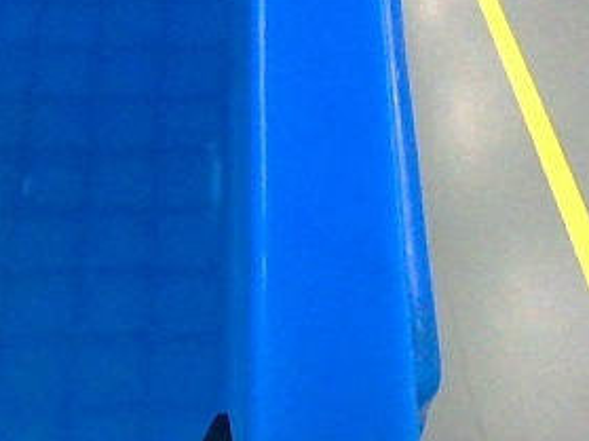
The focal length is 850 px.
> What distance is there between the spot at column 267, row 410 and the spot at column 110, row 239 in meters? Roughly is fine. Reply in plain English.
The segment joining the spot at column 267, row 410 and the spot at column 110, row 239 has a length of 0.19 meters.
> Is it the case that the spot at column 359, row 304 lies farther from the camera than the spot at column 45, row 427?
no
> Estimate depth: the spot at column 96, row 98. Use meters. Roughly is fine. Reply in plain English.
From the lens, the spot at column 96, row 98 is about 0.28 meters away.
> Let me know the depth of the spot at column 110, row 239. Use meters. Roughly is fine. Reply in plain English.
Along the camera's viewing axis, the spot at column 110, row 239 is 0.26 meters out.
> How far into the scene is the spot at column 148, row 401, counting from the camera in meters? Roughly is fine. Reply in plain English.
From the viewpoint of this photo, the spot at column 148, row 401 is 0.23 meters away.
